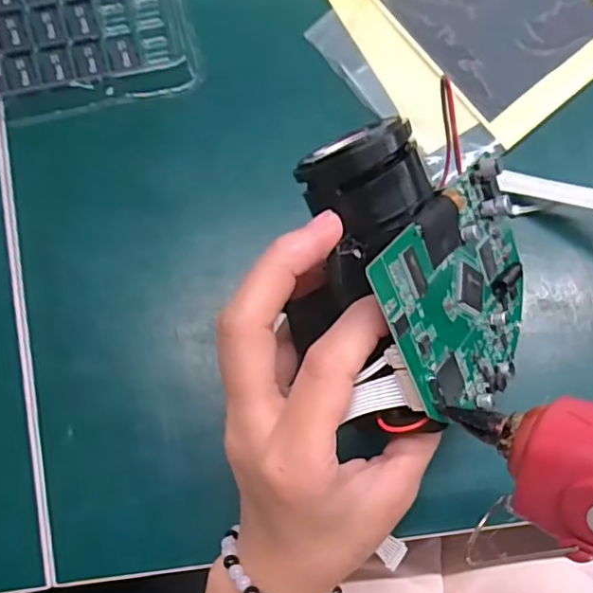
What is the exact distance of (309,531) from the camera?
0.186 meters

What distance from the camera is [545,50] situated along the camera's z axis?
29.7 centimetres

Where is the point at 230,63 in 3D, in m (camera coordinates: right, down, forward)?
(-0.026, -0.100, 0.309)

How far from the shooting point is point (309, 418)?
173 millimetres

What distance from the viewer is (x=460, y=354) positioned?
19.3cm

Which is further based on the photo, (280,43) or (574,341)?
(280,43)

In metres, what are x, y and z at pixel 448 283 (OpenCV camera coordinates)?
(0.050, -0.002, 0.193)

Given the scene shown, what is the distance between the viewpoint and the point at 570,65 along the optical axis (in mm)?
294

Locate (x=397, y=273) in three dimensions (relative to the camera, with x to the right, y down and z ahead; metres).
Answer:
(0.030, -0.005, 0.172)

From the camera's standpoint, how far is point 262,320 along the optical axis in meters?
0.182

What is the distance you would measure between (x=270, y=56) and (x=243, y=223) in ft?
0.260

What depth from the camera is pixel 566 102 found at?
0.292 m

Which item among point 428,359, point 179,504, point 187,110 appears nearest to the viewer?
point 428,359

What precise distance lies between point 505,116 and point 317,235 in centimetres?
15.0

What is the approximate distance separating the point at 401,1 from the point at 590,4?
0.089m

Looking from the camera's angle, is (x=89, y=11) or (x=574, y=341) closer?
(x=574, y=341)

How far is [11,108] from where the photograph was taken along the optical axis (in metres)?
0.310

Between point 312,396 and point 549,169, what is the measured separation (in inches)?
7.11

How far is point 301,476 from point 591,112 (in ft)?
0.753

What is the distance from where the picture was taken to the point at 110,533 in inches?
9.83

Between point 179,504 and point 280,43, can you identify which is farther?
point 280,43

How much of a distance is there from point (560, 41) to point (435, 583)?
319mm

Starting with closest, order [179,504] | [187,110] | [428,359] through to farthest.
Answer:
[428,359], [179,504], [187,110]
